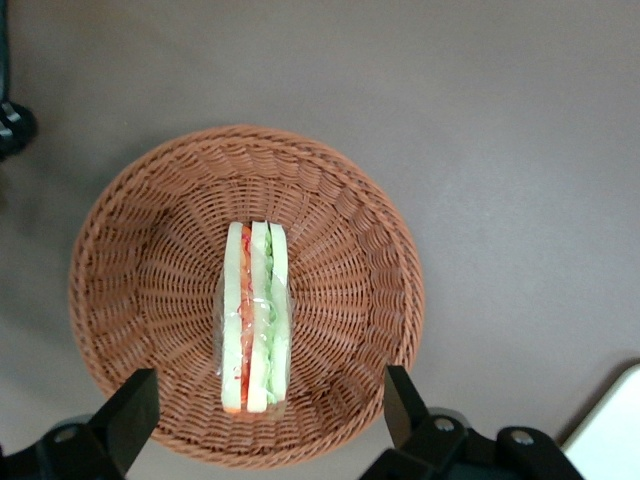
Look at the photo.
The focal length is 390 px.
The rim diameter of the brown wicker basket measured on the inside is 0.274 m.
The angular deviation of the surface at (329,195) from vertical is 30°.
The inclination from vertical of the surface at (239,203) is 85°.
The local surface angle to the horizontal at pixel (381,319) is 65°.
